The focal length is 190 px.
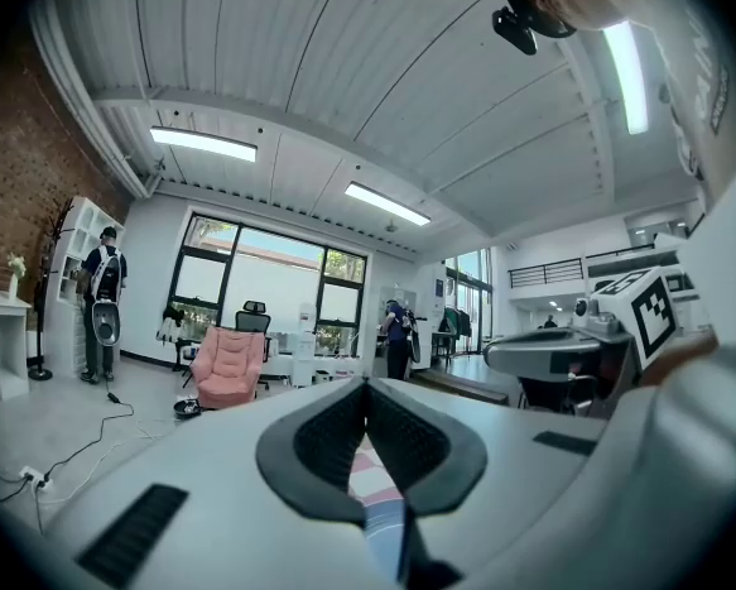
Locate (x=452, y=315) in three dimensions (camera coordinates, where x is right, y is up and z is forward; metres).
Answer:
(2.211, -0.541, 4.760)

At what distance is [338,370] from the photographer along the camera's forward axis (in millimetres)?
3230

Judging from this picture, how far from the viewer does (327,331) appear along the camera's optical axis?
3676 mm

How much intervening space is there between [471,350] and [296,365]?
494.3cm

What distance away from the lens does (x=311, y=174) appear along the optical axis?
2155 mm

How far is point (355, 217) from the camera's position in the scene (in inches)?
125.58

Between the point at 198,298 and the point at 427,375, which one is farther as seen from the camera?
the point at 427,375

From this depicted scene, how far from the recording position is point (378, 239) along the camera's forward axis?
3.960m

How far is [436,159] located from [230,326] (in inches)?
150.03

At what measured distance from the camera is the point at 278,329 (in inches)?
126.40

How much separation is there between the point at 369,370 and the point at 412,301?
1618 millimetres

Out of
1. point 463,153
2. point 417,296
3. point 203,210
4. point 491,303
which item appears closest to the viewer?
point 463,153

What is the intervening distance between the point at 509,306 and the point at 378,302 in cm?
441.3

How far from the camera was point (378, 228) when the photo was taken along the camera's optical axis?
348.0cm

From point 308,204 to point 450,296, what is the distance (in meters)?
4.088

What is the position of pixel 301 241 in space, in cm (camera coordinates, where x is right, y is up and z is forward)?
(-131.3, 103.8, 353.3)

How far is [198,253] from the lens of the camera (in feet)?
8.356

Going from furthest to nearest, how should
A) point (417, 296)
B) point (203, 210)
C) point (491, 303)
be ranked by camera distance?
point (491, 303) > point (417, 296) > point (203, 210)

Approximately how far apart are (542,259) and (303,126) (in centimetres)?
607.3

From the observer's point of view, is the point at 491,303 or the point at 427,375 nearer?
the point at 427,375

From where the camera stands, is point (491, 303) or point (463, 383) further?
point (491, 303)

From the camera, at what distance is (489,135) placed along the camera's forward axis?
1298 millimetres

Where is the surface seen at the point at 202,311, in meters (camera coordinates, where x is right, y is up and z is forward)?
(-2.724, -0.300, 2.557)
